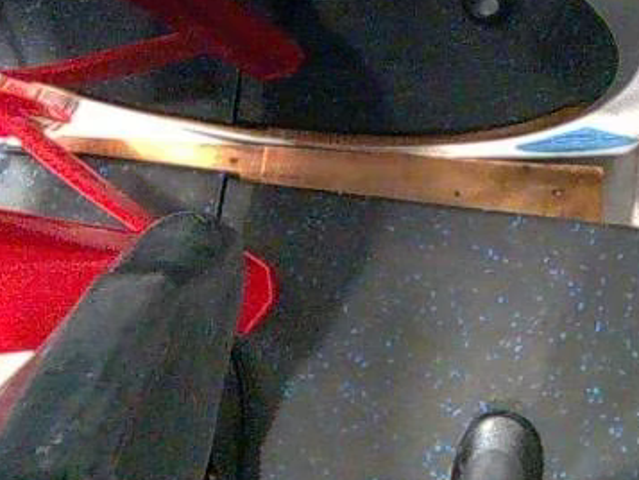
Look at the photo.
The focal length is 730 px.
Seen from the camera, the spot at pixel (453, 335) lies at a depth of 61.7 cm.
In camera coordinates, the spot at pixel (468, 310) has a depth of 61.5 cm.
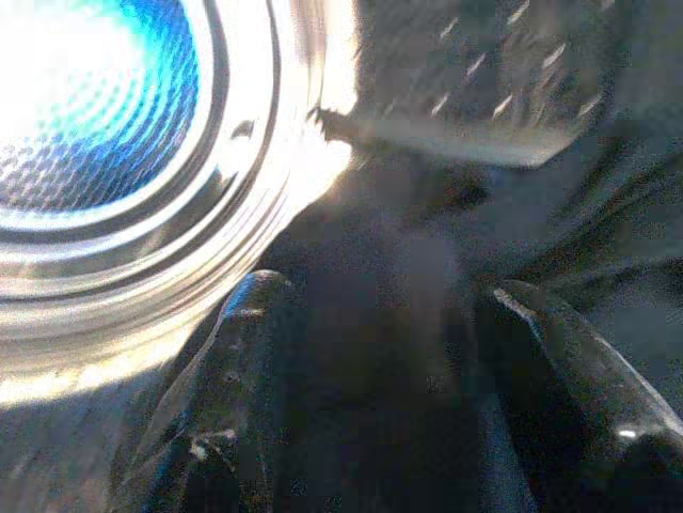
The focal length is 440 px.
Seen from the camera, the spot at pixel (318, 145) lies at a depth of 49.5 cm.
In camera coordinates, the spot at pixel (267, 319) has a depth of 7.5 cm.
